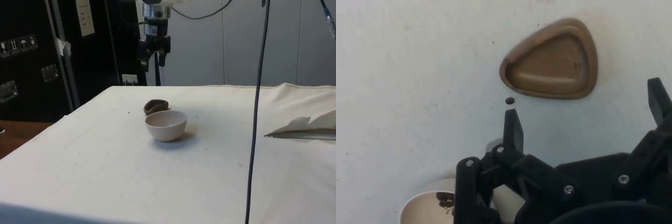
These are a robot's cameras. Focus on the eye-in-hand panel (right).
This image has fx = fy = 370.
[request] Check whether the width of the bowl at (550, 61) is under 20 centimetres. Yes or no?
[reply] Yes.
[request] How far back from the lens is the bowl at (550, 61) in centimeters?
[reply] 37.0
